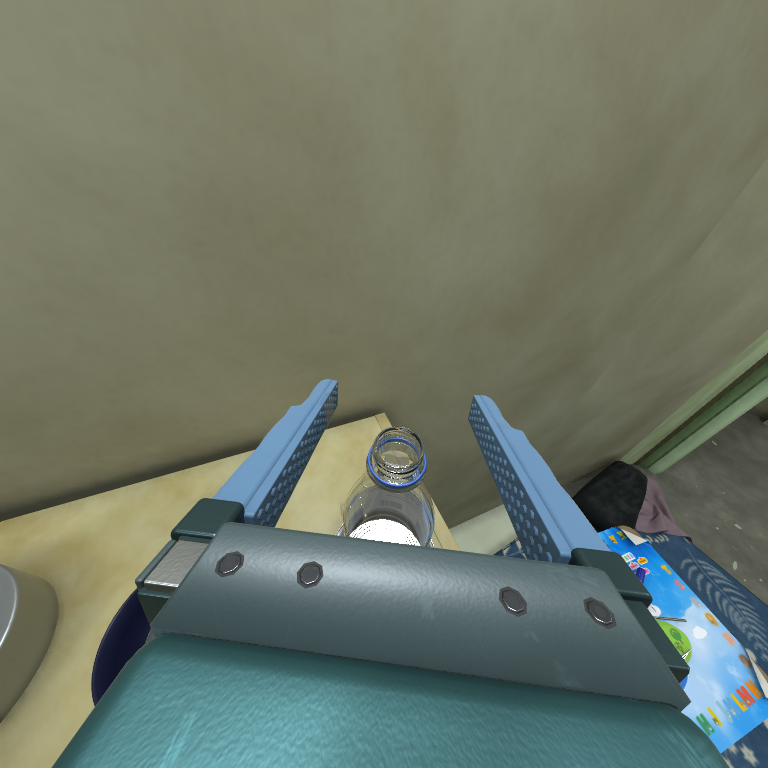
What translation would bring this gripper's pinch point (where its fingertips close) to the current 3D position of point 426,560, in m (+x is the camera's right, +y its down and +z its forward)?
(-0.004, 0.026, -0.113)

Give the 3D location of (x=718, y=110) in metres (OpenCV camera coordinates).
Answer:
(0.425, -0.348, 0.349)

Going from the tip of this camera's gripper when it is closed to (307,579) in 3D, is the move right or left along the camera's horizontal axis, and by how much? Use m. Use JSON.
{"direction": "left", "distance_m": 0.026}

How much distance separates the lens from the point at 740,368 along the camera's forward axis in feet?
3.375

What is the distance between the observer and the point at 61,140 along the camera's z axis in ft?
0.565

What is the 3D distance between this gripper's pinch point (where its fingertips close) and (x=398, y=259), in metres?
0.207

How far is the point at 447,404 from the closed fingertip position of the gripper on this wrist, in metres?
0.395

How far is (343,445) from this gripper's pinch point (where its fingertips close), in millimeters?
261

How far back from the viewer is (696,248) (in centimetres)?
53.3

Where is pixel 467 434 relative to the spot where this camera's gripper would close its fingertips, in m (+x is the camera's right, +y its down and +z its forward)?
(0.191, 0.113, 0.499)

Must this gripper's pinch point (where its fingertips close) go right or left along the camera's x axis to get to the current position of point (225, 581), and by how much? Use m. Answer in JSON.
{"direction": "left", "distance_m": 0.040}

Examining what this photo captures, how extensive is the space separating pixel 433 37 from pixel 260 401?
1.250 ft

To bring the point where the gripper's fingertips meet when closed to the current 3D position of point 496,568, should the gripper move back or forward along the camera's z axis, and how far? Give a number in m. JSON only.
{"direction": "back", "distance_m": 0.113}

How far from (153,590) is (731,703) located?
120.3 centimetres

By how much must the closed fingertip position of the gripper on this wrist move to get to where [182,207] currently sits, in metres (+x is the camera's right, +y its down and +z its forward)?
(-0.169, -0.147, 0.046)

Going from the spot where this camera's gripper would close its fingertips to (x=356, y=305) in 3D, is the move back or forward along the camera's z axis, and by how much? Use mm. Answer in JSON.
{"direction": "forward", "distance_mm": 159}

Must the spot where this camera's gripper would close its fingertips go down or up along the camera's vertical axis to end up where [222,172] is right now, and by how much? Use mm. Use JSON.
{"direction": "up", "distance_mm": 171}

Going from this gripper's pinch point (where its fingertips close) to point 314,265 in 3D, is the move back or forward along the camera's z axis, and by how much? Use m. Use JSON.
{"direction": "forward", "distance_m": 0.111}

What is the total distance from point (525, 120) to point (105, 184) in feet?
1.187

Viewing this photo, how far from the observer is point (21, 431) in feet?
0.892
